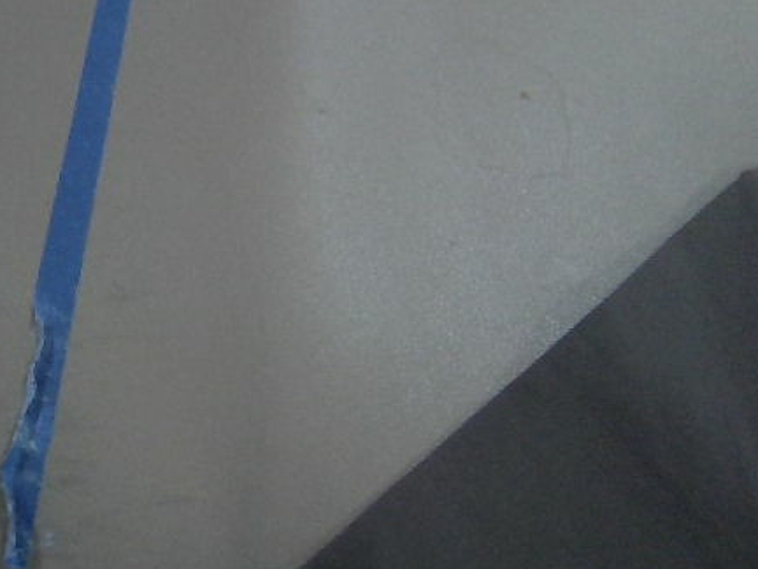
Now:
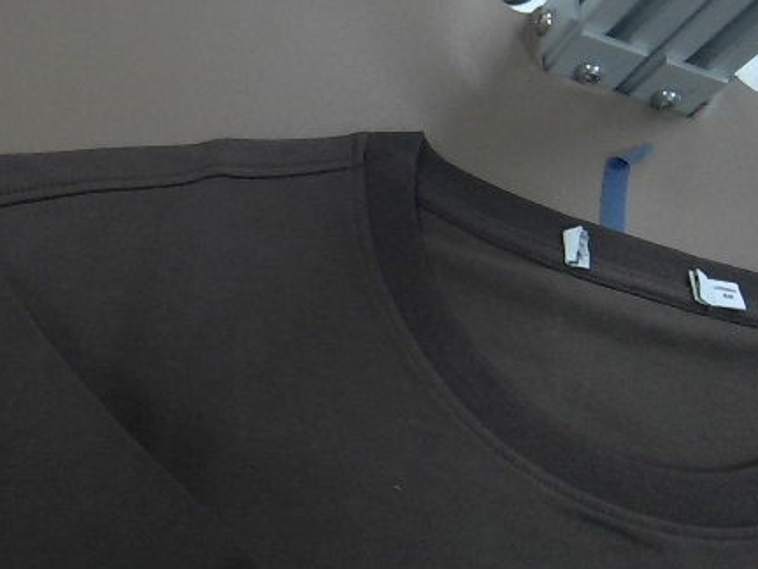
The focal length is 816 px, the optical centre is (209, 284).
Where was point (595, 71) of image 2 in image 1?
out of view
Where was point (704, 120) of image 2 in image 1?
out of view
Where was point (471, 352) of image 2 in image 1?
out of view
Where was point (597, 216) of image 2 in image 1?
out of view
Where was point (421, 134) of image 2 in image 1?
out of view
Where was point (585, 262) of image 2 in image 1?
out of view
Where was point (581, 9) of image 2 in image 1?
out of view
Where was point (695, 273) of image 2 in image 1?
out of view
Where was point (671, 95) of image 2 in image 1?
out of view
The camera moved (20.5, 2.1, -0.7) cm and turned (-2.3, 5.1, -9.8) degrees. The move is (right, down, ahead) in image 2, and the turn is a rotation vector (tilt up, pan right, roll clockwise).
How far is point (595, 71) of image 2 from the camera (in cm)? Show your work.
Same point in image 1: out of view, so can't triangulate
Depth by eye ≈ 30.2 cm
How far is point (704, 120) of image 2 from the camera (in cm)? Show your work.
Same point in image 1: out of view, so can't triangulate
Depth by eye ≈ 32.1 cm
